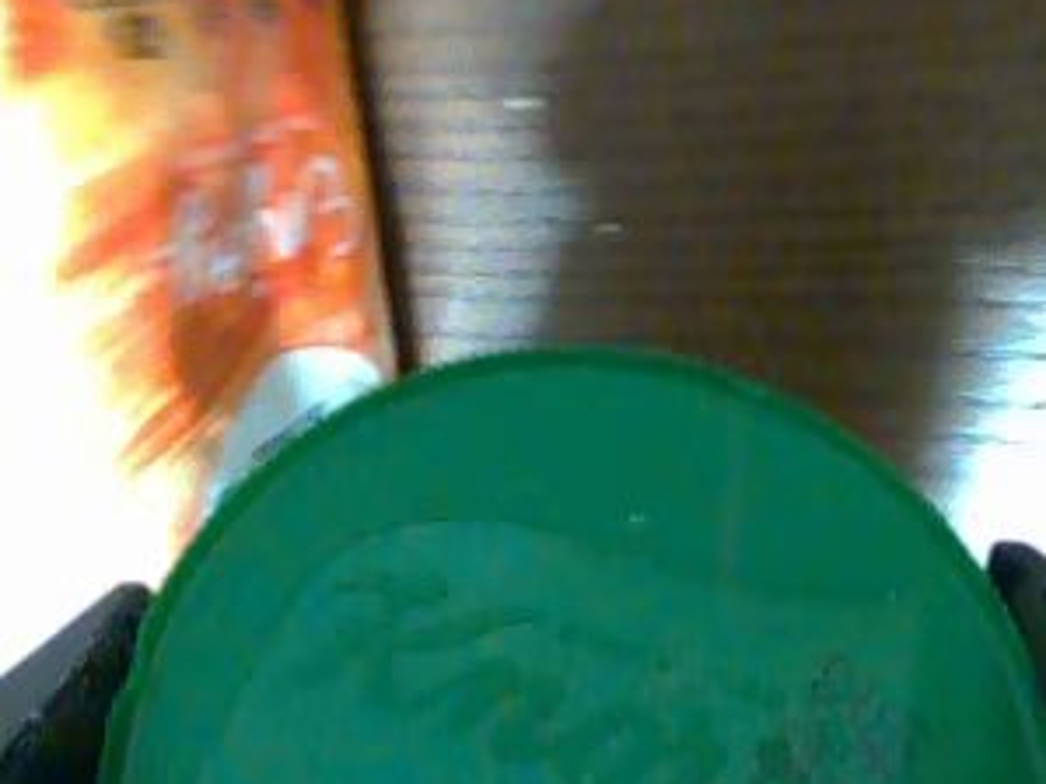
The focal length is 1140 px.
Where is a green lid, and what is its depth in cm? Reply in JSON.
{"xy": [578, 635], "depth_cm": 7.5}
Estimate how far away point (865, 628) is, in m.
0.075
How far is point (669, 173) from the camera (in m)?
0.130
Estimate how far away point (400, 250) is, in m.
0.149
